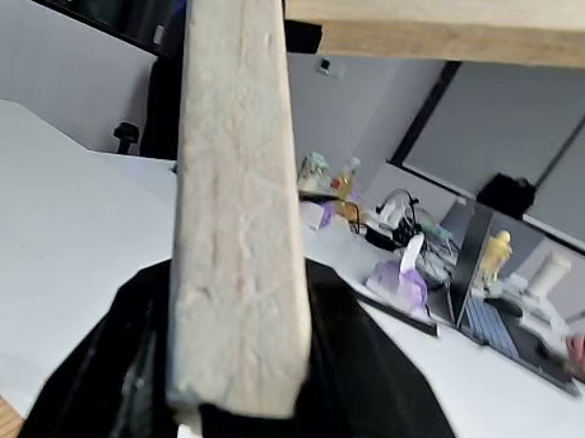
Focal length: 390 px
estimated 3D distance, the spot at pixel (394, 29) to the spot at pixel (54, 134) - 76 centimeters
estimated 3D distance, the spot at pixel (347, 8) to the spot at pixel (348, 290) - 10 centimeters
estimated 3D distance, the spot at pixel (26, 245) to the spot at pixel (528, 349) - 91 centimeters
